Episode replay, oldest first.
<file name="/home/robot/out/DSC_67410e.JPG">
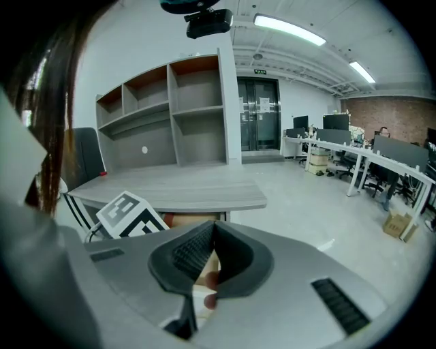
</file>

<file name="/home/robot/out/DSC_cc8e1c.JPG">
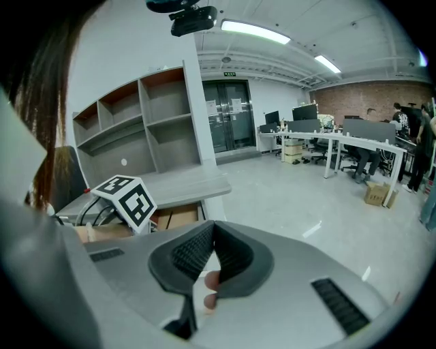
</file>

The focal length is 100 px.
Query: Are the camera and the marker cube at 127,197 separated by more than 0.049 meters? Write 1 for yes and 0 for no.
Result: 1
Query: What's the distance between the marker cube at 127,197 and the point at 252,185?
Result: 1.69 meters.
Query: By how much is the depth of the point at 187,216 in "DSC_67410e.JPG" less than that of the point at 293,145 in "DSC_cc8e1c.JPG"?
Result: 1.70 meters.
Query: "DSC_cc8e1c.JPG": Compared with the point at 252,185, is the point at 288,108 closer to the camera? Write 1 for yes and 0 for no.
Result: 0
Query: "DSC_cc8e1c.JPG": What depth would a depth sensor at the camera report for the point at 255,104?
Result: 2.89 meters.
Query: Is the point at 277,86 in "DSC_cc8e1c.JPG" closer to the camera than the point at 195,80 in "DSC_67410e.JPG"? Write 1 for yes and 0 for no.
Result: 0
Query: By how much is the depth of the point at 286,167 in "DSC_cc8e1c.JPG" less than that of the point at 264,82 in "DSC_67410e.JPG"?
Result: 0.33 meters.
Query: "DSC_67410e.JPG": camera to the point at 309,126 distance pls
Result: 1.86 meters.
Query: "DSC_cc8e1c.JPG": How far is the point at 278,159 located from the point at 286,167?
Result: 0.67 meters.
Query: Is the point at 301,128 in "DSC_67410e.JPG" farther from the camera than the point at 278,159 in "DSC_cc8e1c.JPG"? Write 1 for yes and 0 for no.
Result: 0
